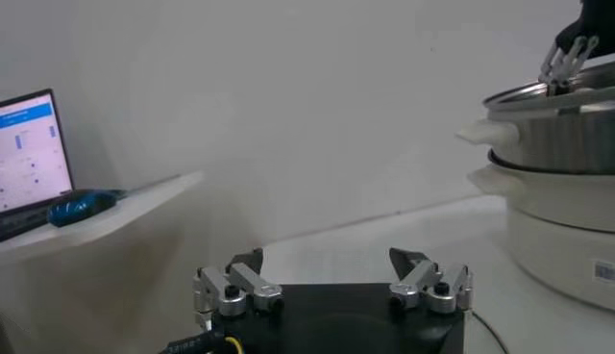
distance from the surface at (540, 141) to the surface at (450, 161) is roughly thirty-seven centimetres
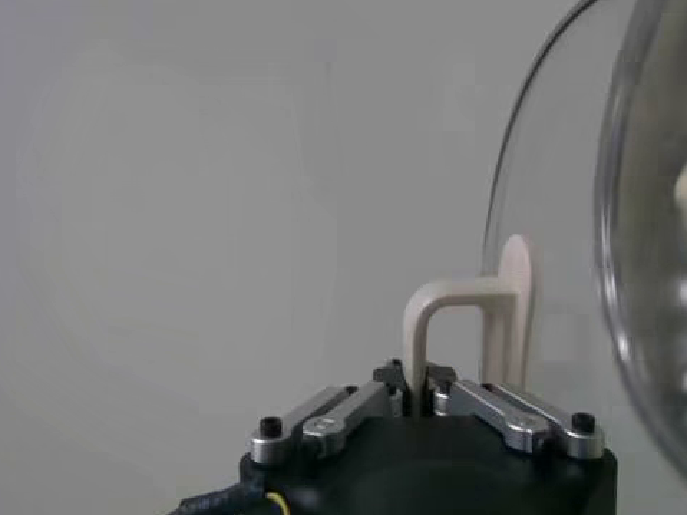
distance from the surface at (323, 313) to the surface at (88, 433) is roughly thirty-nine centimetres
